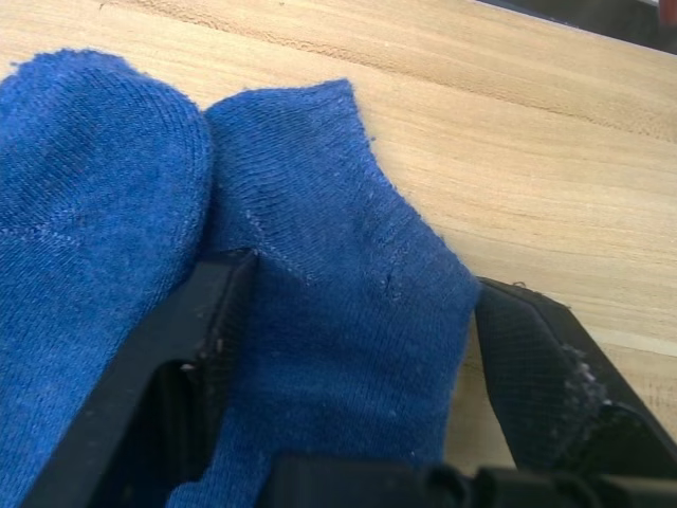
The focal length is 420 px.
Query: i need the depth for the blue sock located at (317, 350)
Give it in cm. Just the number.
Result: 9.4
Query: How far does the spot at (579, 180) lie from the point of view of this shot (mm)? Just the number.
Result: 121
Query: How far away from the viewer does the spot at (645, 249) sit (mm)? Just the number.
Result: 118
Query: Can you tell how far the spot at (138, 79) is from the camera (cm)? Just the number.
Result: 10.0
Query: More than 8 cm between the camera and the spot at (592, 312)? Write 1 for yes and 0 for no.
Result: 1
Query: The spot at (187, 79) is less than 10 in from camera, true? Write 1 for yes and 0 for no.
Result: 1
